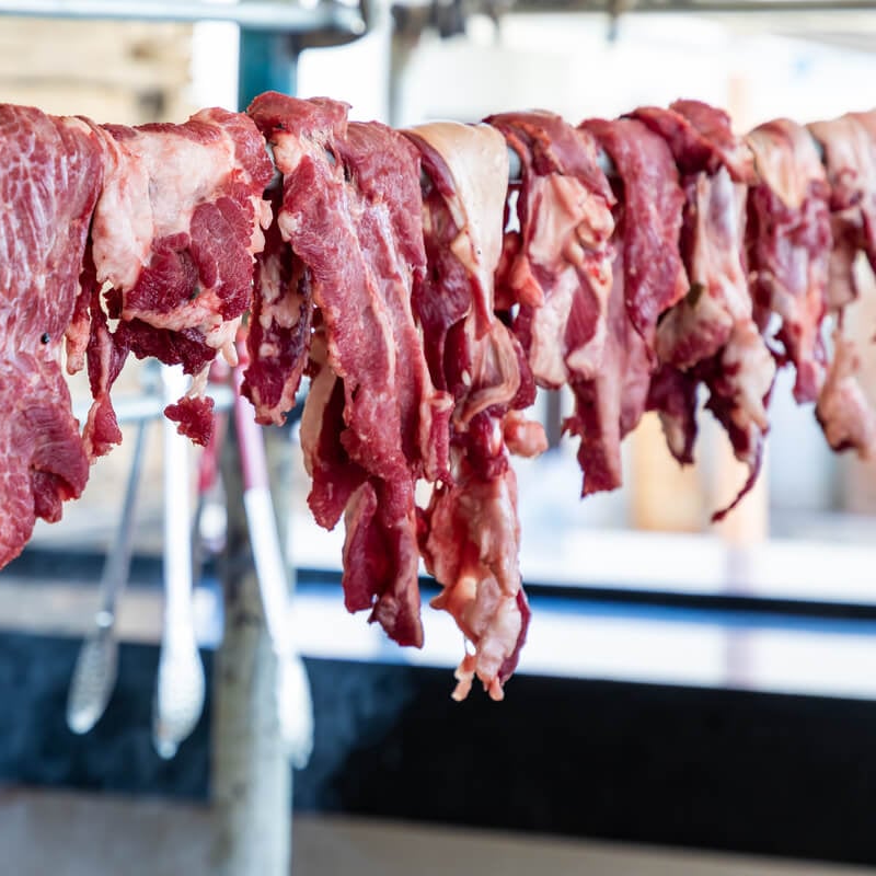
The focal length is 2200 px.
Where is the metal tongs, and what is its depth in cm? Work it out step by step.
Position in the image: (272, 584)
Opposite edges: (240, 367), (303, 764)
Size in pixels = sqrt((303 - 240)**2 + (764 - 367)**2) = 402 px
Real size ~ 34.8 cm
Distance from the camera = focal length * real size / size in pixels = 2200 * 34.8 / 402 = 190.4 cm
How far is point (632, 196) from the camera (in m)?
1.519
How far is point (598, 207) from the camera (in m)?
1.474
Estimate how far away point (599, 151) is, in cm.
151.9
